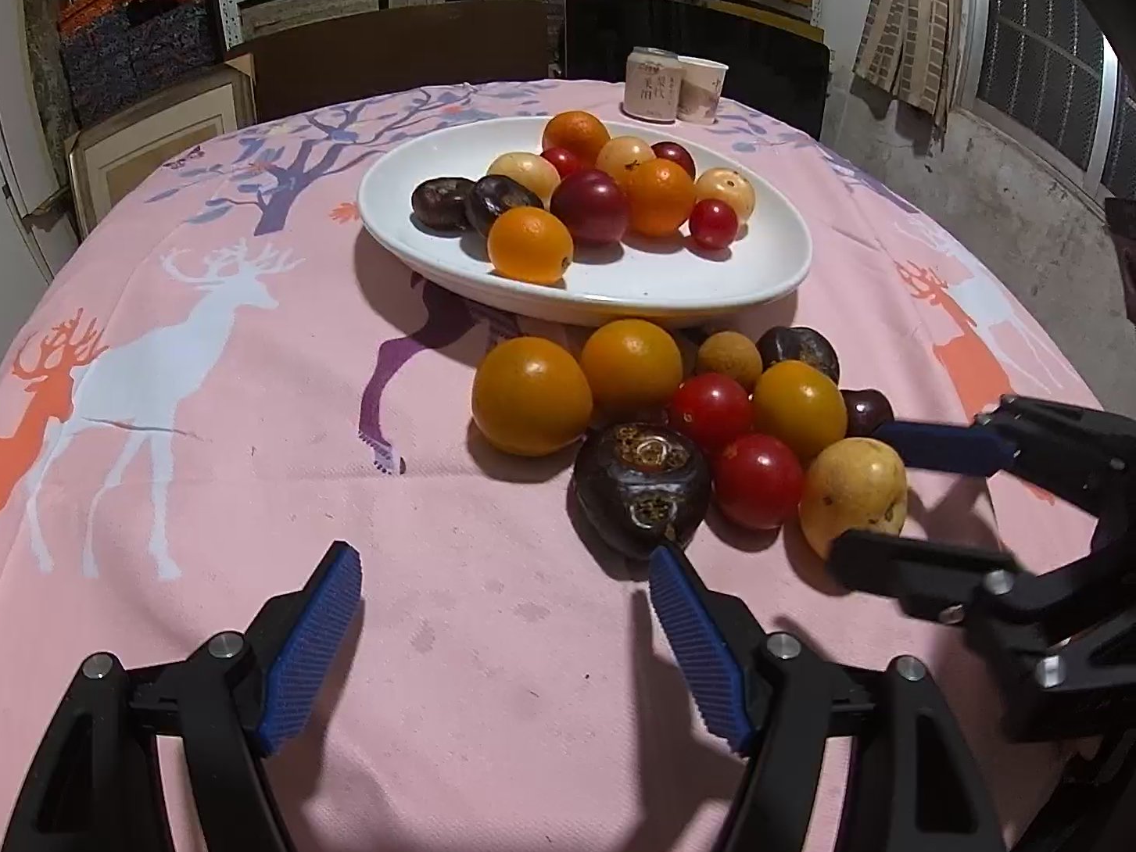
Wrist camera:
After a 90-degree counterclockwise rotation of the image, is the red tomato at (755, 474) positioned above or below the orange at (530, 390)?
=> Above.
To set a sponge in the opposite half of the image from the red tomato at (755, 474), should the robot put it in the left or right half?
=> Left.
Which of the orange at (530, 390) or the yellow fruit at (855, 481) could be slid right, as the camera sees it, without getting any closer to the other?
=> The yellow fruit.
